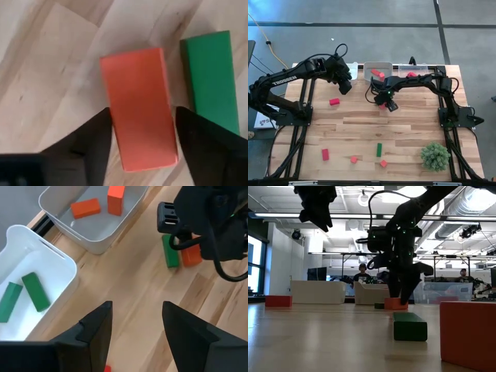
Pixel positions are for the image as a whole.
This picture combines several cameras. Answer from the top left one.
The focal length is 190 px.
> Check whether the width of the salmon block at pixel 139,113 is under 1.9 inches.
yes
> Estimate the physical length of the salmon block at pixel 139,113 from the picture. Report lengths in inches. Use a full sentence.
Taking its longest dimension, the salmon block at pixel 139,113 measures about 2.4 inches.
> distance from camera to the green block at pixel 209,78? Report lengths in inches. Use a full sentence.
The z-distance from the camera to the green block at pixel 209,78 is 4.1 inches.
> Tell me how far into the scene the salmon block at pixel 139,113 sits, measured from the camera. Report lengths in inches. Use a full sentence.
The distance from the camera to the salmon block at pixel 139,113 is 3.5 inches.
